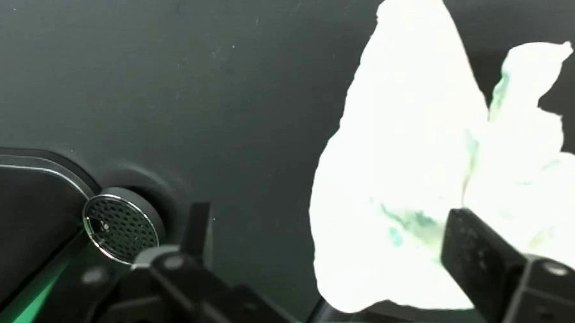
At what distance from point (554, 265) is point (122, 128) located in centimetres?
40.0

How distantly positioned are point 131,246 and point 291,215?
17.7 cm

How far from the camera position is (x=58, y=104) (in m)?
0.45

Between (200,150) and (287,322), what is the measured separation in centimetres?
36.0

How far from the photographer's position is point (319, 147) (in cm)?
40.3

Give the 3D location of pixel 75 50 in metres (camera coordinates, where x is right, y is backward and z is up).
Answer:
(-0.193, -0.416, 0.102)

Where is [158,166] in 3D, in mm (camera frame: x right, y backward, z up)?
(-129, -460, -5)

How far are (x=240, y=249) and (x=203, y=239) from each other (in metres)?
0.36

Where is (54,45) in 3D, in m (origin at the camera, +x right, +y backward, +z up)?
(-0.215, -0.420, 0.107)

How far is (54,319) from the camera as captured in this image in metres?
0.09

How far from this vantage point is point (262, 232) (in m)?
0.47

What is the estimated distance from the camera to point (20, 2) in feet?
1.33

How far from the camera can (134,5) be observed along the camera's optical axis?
38.0 cm

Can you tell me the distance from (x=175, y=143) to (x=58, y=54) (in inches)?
5.34

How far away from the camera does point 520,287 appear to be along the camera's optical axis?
109 millimetres

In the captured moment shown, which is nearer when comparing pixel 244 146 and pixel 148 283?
pixel 148 283

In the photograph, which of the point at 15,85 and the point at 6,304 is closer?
the point at 6,304

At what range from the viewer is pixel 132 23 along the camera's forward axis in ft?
1.28

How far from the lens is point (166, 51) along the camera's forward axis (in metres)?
0.39

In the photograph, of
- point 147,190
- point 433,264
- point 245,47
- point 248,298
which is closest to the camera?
point 248,298

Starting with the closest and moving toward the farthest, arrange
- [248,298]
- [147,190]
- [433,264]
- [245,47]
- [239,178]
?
[248,298]
[433,264]
[245,47]
[239,178]
[147,190]

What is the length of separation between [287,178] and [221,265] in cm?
14.5

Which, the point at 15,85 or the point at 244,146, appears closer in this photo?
the point at 244,146
